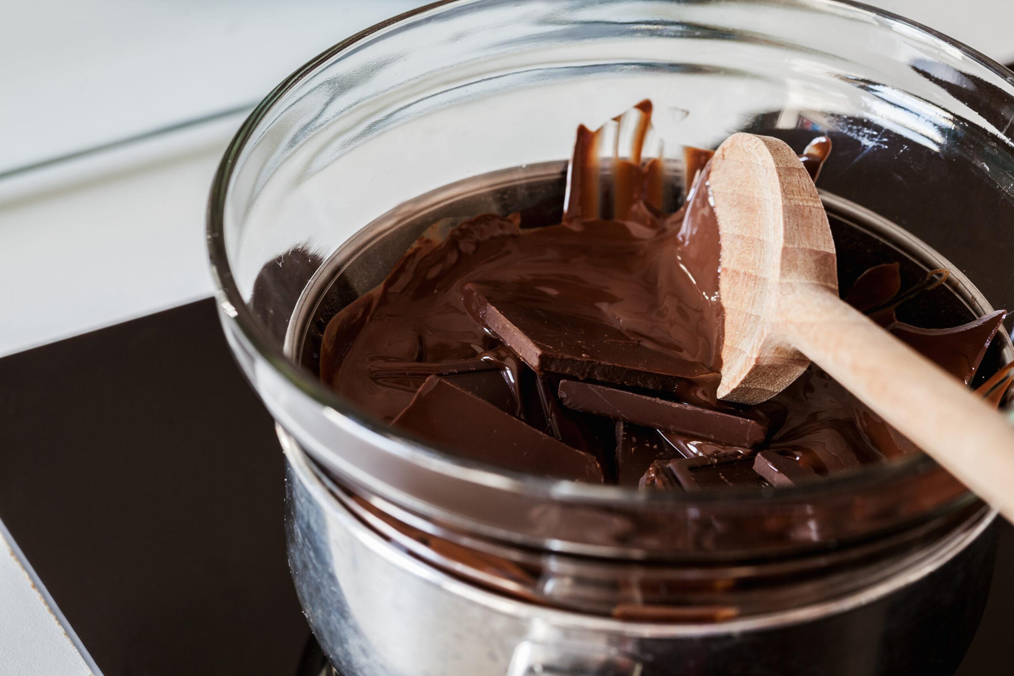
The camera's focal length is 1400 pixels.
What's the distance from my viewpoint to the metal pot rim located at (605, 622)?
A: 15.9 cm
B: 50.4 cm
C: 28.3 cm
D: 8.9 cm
C
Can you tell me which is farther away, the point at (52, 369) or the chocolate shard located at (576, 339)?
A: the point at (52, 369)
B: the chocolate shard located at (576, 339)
A
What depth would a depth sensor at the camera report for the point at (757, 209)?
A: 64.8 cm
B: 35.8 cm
B
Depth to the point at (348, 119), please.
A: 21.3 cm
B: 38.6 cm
B
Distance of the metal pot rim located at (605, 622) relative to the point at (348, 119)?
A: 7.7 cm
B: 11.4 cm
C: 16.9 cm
C
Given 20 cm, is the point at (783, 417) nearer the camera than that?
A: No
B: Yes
A
